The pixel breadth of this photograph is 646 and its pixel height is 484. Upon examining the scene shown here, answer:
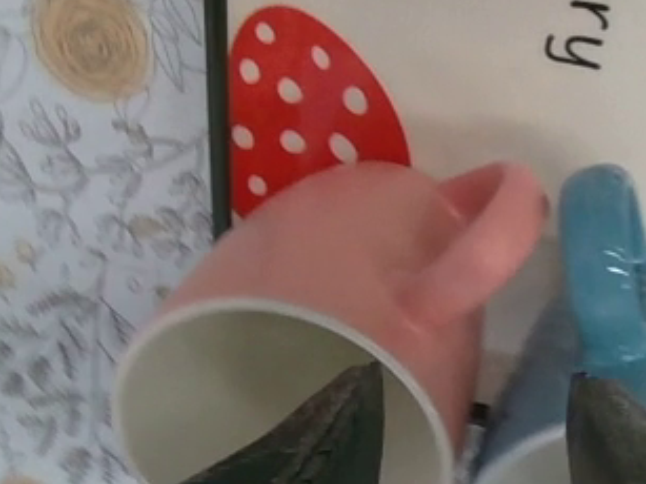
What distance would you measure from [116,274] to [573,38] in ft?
0.605

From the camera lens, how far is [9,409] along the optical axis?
0.394 meters

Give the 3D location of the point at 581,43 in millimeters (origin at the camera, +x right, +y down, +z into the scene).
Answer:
(72, -56, 247)

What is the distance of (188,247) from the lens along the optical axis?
0.327m

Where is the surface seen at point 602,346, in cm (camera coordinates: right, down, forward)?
(6.1, 2.3, 19.0)

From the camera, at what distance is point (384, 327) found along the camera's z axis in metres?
0.191

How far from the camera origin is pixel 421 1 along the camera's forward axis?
0.256m

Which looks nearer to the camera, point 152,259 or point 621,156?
point 621,156

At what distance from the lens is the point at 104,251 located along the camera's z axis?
33.9cm

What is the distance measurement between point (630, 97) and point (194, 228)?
0.153m

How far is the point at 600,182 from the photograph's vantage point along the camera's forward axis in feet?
0.617

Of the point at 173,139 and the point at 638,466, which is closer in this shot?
the point at 638,466

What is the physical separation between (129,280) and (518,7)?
0.569ft

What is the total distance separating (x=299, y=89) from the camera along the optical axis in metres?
0.280

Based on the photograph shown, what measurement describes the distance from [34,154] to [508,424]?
0.655ft

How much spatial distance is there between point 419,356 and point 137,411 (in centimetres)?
7.3

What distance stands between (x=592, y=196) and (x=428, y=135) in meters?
0.095

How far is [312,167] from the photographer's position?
0.291 meters

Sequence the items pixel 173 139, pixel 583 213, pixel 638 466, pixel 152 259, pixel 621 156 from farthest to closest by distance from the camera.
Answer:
pixel 152 259 → pixel 173 139 → pixel 621 156 → pixel 583 213 → pixel 638 466

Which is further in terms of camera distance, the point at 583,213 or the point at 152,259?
the point at 152,259

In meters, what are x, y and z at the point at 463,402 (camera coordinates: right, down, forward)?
(0.033, 0.038, 0.209)

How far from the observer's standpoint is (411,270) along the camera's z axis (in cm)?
20.8

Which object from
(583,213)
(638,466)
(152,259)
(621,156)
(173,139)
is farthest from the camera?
(152,259)
